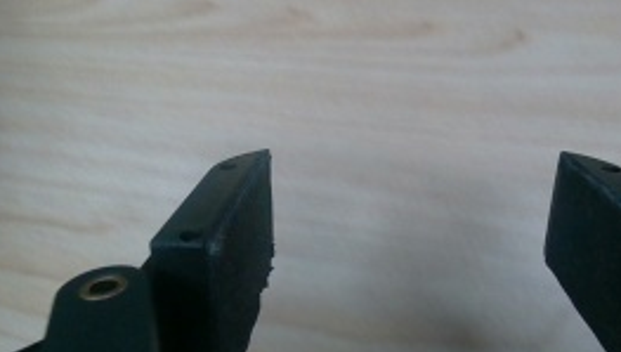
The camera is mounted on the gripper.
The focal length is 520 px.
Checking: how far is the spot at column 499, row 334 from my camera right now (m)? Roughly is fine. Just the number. 0.13
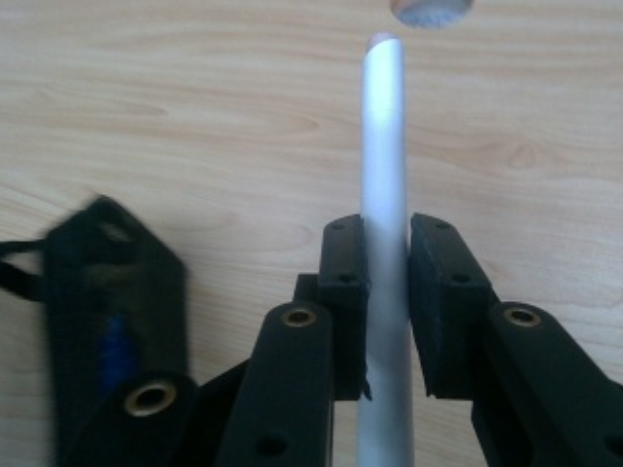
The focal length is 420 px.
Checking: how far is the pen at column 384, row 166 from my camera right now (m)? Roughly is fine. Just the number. 0.11
